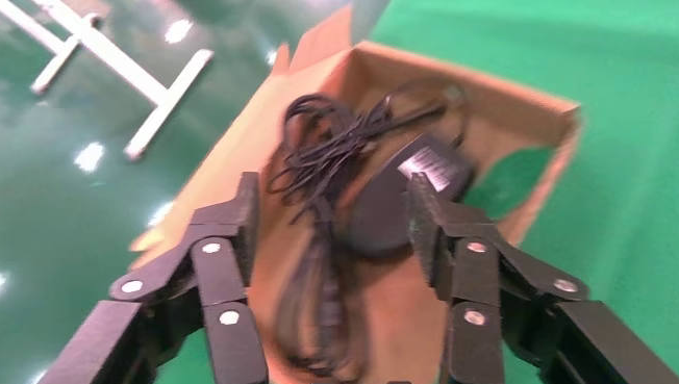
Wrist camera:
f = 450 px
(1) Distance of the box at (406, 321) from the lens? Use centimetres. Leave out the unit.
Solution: 33.5
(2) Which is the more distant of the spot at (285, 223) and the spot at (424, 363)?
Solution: spot at (285, 223)
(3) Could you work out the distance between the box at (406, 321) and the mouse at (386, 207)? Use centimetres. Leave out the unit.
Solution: 8.4
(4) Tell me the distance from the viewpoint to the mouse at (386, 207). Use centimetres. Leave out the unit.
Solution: 34.8
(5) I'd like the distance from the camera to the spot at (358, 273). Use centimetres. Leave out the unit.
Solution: 36.0
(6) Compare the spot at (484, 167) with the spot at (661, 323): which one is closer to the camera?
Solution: spot at (661, 323)
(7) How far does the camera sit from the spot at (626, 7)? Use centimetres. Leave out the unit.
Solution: 36.4
